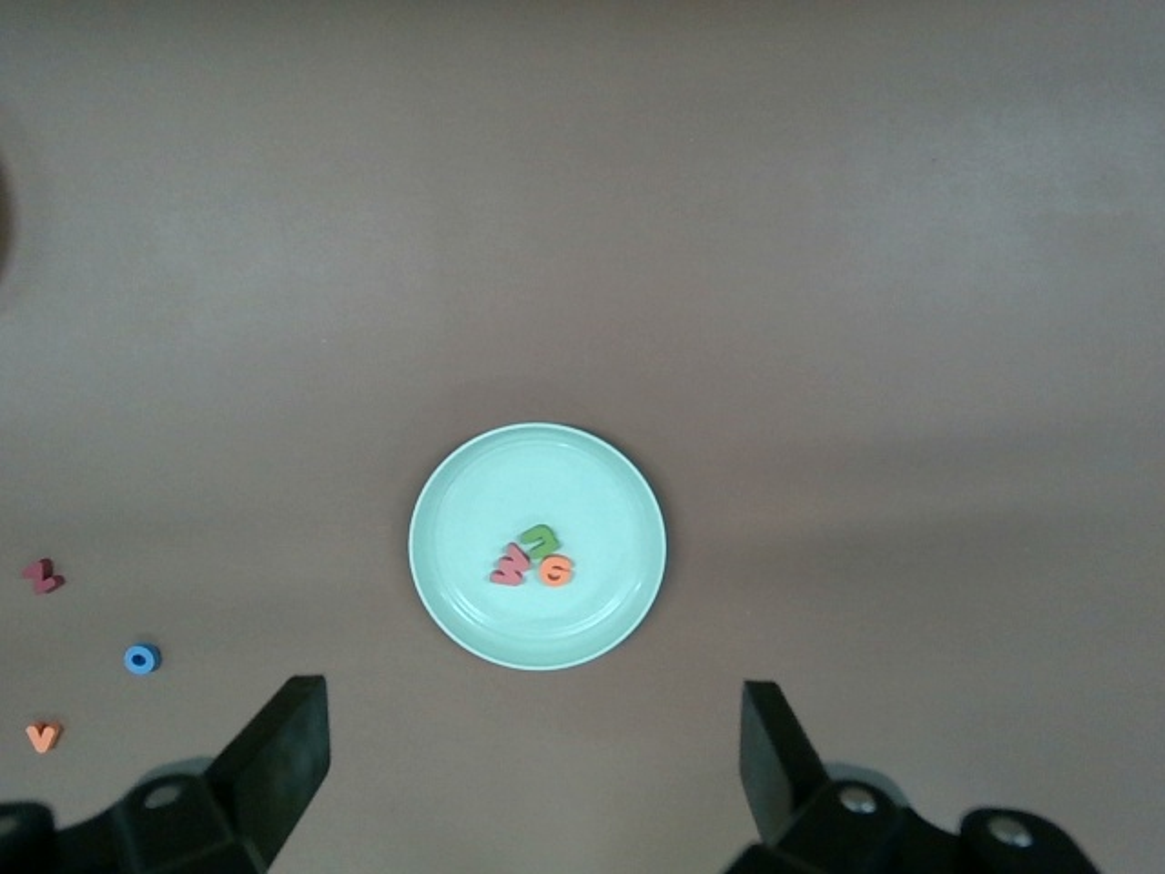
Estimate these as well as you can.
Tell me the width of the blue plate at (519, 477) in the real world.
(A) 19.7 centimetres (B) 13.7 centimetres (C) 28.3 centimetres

A

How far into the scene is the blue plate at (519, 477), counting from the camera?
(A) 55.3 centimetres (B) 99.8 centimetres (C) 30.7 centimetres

A

